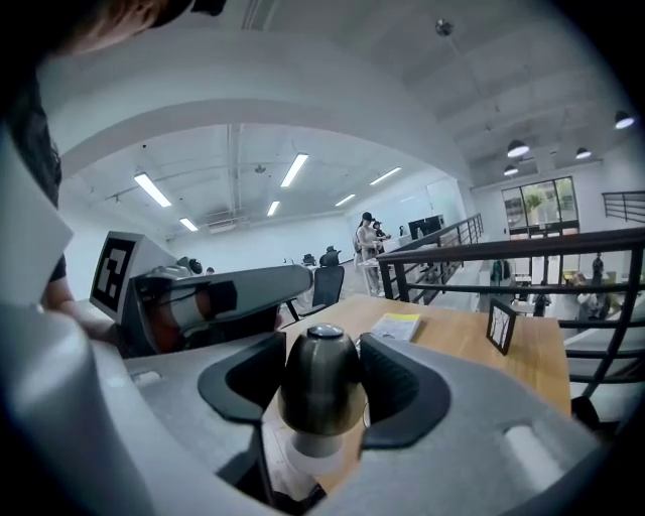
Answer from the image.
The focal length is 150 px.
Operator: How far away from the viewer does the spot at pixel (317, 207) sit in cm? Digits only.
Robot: 620
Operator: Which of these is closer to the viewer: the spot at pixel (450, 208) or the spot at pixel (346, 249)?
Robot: spot at pixel (450, 208)
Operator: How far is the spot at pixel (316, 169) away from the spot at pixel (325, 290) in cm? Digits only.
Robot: 399
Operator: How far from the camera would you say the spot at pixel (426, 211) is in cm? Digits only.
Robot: 433
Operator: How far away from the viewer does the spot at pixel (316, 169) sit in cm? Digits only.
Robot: 421
